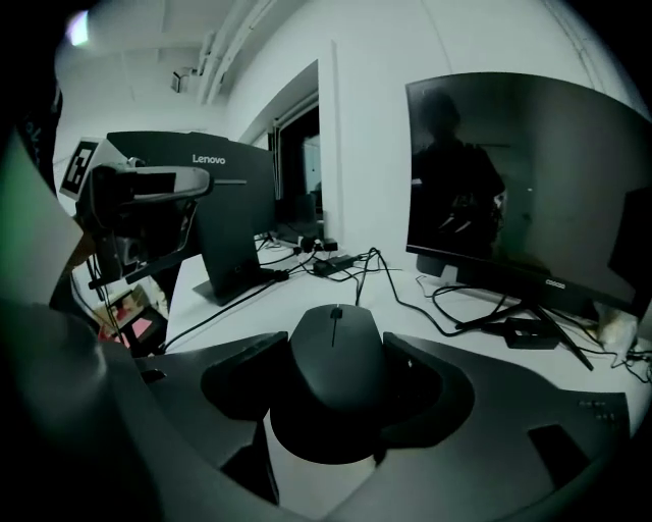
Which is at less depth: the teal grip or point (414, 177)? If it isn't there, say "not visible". not visible
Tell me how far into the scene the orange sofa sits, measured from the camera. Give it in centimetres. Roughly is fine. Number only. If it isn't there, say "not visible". not visible
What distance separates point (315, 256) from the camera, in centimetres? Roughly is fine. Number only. 55
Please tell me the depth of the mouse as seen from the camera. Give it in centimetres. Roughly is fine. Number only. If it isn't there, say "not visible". 7
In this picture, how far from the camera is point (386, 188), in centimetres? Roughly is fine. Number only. 50
